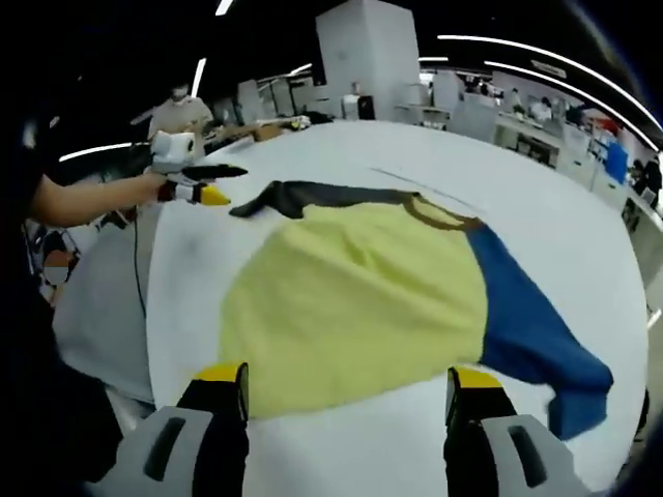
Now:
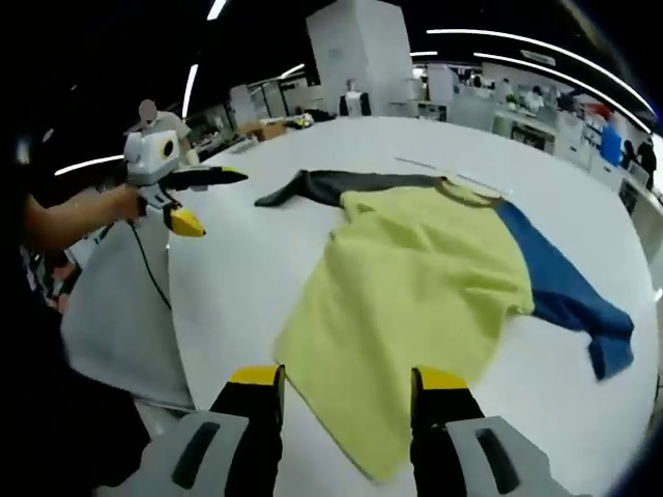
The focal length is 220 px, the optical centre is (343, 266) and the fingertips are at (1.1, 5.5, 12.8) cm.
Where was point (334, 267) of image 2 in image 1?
[281, 288]
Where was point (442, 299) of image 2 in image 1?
[385, 335]
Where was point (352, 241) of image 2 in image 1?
[304, 261]
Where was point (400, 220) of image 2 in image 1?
[356, 241]
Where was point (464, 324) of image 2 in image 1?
[402, 366]
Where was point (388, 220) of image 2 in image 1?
[344, 240]
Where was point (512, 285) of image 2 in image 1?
[463, 325]
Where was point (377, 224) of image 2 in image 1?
[332, 244]
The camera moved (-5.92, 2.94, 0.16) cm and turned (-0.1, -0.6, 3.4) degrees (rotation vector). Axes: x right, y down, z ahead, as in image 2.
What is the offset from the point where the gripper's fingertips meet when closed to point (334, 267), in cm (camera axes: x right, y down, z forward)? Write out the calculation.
Same point in image 1: (281, 288)
Lens distortion: small
With the camera's turn undone = (281, 288) rotated by (0.1, 0.6, -3.4) degrees = (285, 291)
Shift in x = 285 - 334 = -49 px
Pixels from centre = 285 - 343 = -58 px
Depth = (focal length * move right - pixels from centre * move ahead) / shift = (220 * (-5.92) - (-58) * 0.16) / (-49) = (-1302.4 - (-9.28)) / (-49) = -1293.12 / (-49) = 26.4 cm
Right of the camera = (x - centre x) * depth / focal length = (334 - 343) * 26.4 / 220 = -1.1 cm
Down from the camera = (y - centre y) * depth / focal length = (267 - 266) * 26.4 / 220 = 0.1 cm
Offset = (right, down, depth) - fingertips = (-1.1, 0.1, 26.4) - (1.1, 5.5, 12.8) = (-2.2, -5.4, 13.6) cm
Between the fingers? no
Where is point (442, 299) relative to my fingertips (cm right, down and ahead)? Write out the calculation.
Same point in image 1: (385, 335)
Lens distortion: too large to triangulate
Depth by eye: about 20.1 cm
Right of the camera: about 9.9 cm
Down from the camera: about 3.3 cm
Offset = (right, down, depth) - fingertips = (9.9, 3.3, 20.1) - (1.1, 5.5, 12.8) = (8.8, -2.2, 7.3) cm
Between the fingers? no
